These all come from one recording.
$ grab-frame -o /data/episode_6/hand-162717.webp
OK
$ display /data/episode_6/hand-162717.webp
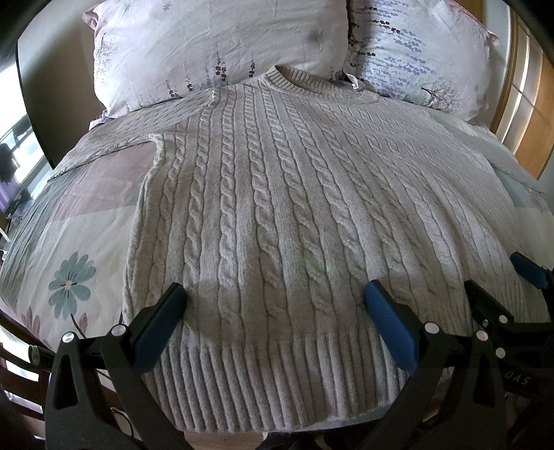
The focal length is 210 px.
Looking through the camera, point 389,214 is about 14.3 cm away.
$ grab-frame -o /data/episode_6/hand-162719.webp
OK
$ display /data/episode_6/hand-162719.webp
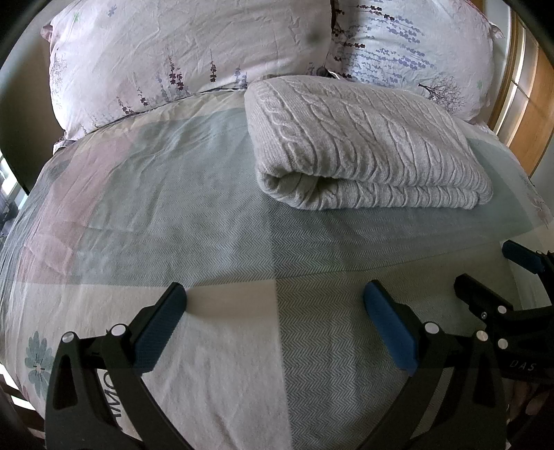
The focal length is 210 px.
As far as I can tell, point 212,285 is 11.0 cm from the camera.
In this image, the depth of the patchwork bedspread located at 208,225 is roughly 13.3 cm.
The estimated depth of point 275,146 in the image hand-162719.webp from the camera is 11.1 cm.
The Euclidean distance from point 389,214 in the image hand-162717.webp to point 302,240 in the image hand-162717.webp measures 7.2 cm.
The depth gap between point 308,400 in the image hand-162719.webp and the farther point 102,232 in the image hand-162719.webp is 5.0 cm.
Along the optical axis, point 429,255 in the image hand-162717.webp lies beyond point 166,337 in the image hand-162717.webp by 4.0 cm.
